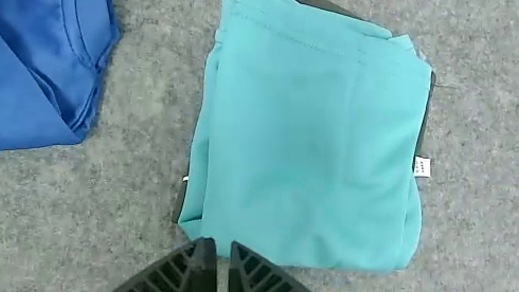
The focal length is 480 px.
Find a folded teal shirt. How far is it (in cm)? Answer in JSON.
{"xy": [314, 124], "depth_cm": 30.2}
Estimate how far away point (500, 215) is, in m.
0.384
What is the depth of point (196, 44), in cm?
32.6
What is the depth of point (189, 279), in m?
0.116
